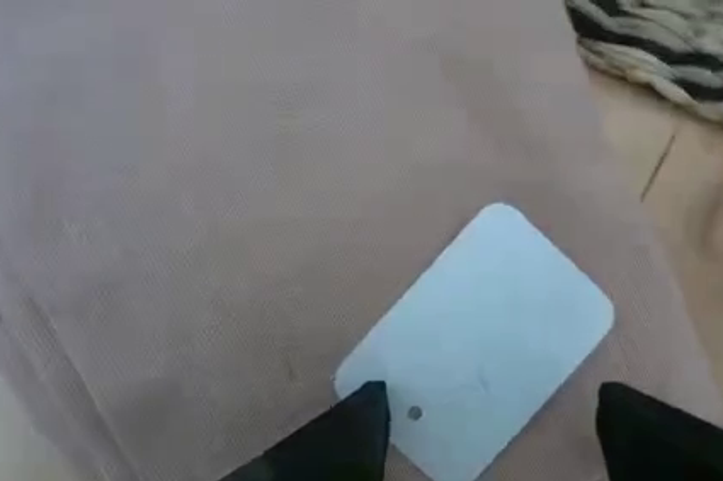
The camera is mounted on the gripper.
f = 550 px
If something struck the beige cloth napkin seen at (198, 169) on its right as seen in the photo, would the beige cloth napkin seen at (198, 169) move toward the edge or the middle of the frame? the edge
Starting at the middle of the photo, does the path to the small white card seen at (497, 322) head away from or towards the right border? towards
